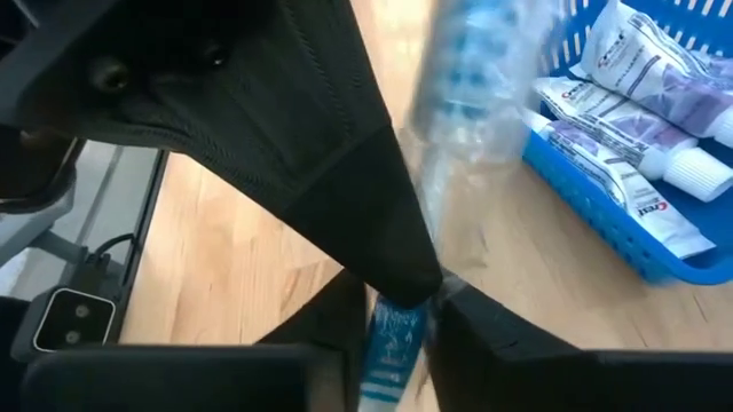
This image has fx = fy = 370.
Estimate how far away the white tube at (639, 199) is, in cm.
15.4
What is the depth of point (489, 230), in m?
0.20
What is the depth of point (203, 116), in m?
0.06
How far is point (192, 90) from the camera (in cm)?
6.3
